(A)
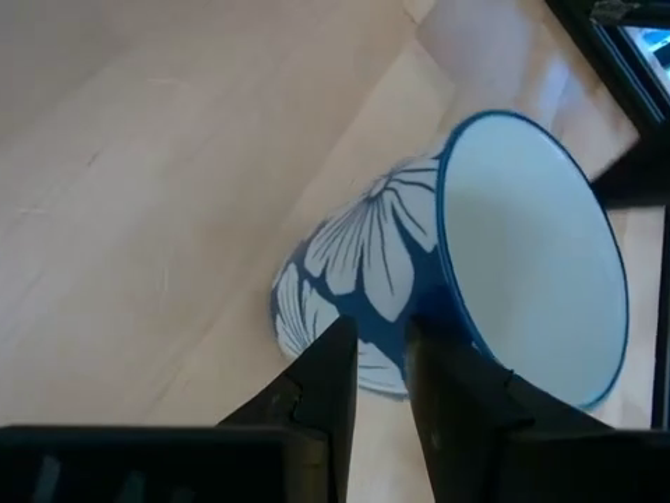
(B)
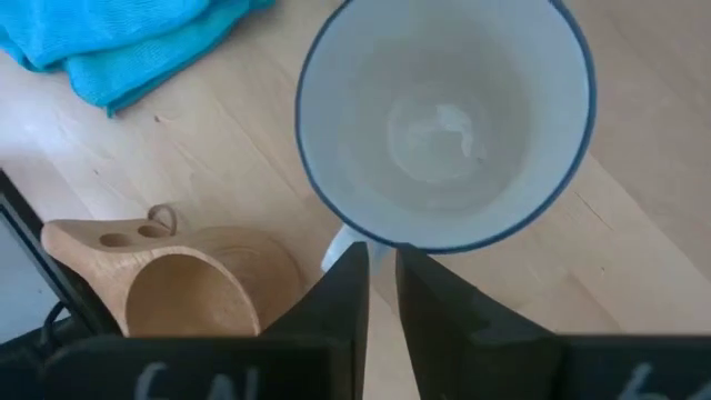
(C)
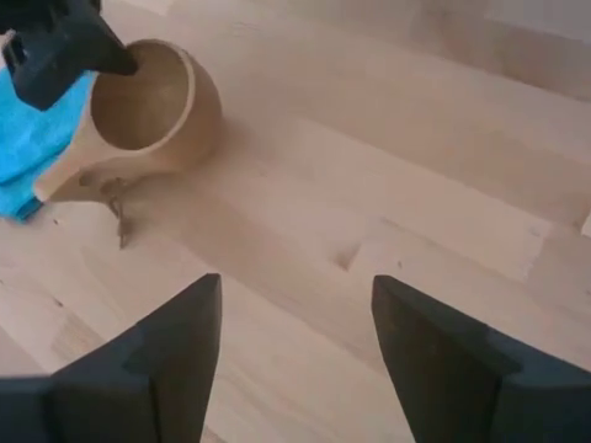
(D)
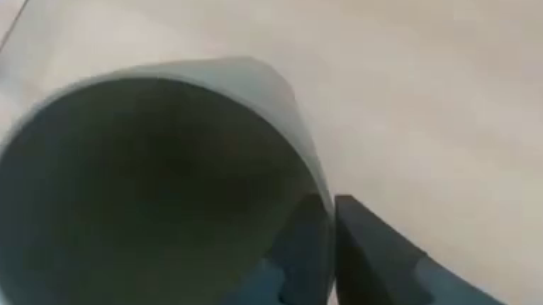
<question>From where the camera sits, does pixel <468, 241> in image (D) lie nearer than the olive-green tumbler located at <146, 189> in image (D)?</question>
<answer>Nope.</answer>
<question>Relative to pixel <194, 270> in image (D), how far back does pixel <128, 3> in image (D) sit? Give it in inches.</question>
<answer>It's 4.3 inches farther away.</answer>
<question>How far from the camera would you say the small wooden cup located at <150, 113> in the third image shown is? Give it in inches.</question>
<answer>The small wooden cup located at <150, 113> in the third image shown sits about 12.3 inches away.</answer>
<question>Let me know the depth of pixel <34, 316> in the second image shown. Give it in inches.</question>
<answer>I'd say 11.7 inches.</answer>
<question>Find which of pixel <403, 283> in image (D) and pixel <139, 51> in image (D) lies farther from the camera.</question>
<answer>Pixel <139, 51> in image (D) is more distant.</answer>
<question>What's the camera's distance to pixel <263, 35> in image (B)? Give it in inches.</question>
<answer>Maybe 9.0 inches.</answer>
